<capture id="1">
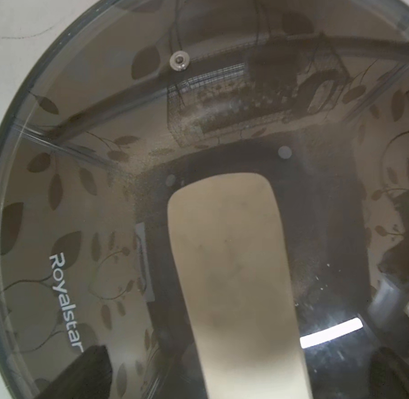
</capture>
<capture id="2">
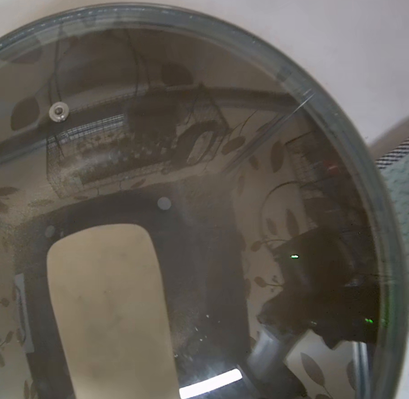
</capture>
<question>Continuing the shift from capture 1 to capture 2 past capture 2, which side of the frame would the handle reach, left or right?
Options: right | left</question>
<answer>left</answer>
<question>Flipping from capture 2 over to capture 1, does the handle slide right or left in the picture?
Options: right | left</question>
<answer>right</answer>
